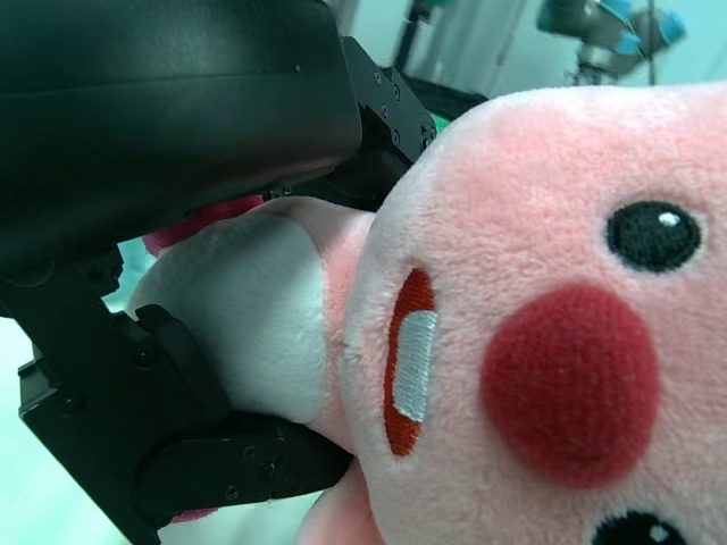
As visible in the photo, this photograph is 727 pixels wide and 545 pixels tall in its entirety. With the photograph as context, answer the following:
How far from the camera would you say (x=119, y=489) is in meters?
0.08

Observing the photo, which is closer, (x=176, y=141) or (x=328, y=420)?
(x=176, y=141)

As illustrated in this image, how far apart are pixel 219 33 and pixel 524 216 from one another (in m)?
0.05

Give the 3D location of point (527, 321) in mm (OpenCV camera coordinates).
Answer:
(23, 7, 64)

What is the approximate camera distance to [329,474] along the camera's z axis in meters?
0.10

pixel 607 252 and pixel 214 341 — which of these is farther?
pixel 214 341

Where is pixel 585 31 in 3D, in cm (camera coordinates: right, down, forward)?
(43.2, -48.4, 89.3)

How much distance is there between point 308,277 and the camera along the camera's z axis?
0.302ft

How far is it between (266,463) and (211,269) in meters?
0.04

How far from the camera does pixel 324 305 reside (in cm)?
9.0

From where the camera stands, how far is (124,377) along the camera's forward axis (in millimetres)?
77

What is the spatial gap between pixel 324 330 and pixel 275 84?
0.149 feet

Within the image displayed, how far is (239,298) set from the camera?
9.2 centimetres

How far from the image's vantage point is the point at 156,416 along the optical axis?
3.19 inches

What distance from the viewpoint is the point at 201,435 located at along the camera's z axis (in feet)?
0.28

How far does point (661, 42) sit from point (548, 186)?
1163mm

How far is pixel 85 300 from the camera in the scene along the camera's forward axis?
0.07 meters

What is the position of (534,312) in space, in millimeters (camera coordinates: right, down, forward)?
(24, 6, 64)

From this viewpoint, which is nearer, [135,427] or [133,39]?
[133,39]

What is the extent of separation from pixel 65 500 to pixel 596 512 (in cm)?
22.7
